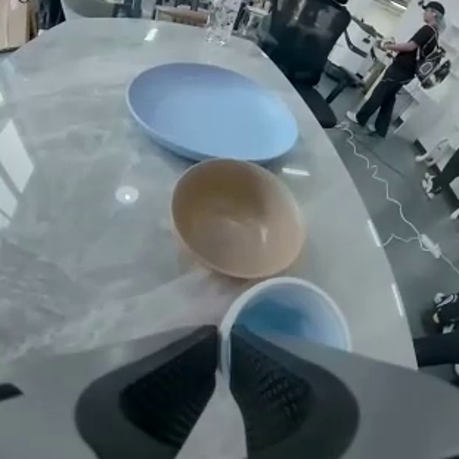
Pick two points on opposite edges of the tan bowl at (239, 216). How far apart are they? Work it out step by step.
Real size ≈ 11.3 cm
Opposite edges: (238, 161), (238, 278)
Size in the image = 278 - 161 = 117 px
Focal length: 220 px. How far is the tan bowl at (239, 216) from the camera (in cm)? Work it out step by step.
Depth = focal length * real size / size in the image = 220 * 11.3 / 117 = 21.2 cm
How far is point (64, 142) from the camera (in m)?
0.236
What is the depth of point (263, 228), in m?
0.235
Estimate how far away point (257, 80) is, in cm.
46.3
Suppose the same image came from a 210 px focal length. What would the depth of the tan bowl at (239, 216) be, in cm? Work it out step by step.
Depth = focal length * real size / size in the image = 210 * 11.3 / 117 = 20.3 cm
